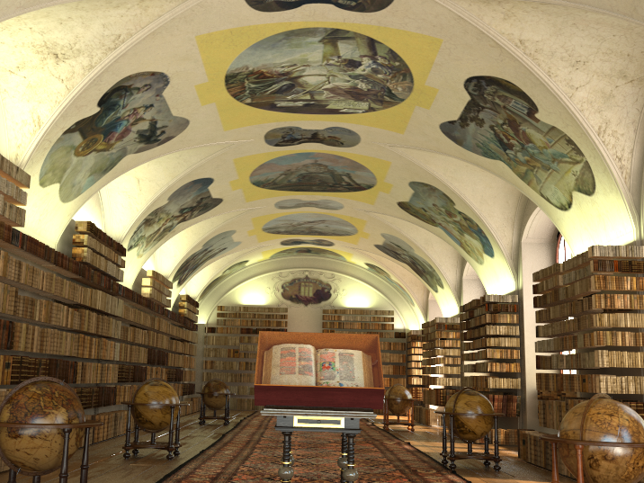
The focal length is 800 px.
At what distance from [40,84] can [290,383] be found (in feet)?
26.7

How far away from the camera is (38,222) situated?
1554 cm

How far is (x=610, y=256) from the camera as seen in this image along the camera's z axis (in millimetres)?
13631

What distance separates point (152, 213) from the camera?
22.1 metres

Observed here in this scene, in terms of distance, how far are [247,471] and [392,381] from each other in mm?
25471

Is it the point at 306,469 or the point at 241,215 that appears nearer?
the point at 306,469

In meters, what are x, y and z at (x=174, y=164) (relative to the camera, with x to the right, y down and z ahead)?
(-3.80, -2.00, 20.35)

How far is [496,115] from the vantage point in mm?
15578

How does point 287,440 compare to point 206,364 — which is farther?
point 206,364

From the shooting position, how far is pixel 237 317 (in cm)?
3802

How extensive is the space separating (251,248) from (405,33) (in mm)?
22613

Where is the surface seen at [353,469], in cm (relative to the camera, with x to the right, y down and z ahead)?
(30, 222, 786)

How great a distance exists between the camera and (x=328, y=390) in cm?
770

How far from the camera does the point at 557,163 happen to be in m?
15.6

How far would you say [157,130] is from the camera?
1700 centimetres

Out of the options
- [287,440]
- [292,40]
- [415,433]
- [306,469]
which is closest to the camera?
[287,440]

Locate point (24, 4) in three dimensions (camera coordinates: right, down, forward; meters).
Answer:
(-3.97, -3.16, 10.35)

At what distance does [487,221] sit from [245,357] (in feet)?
62.4

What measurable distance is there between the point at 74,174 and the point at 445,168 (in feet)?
30.9

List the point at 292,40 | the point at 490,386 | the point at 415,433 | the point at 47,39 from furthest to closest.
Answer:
the point at 415,433, the point at 490,386, the point at 292,40, the point at 47,39

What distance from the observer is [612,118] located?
13662 mm

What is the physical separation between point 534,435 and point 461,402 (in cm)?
197

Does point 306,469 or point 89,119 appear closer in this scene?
point 306,469
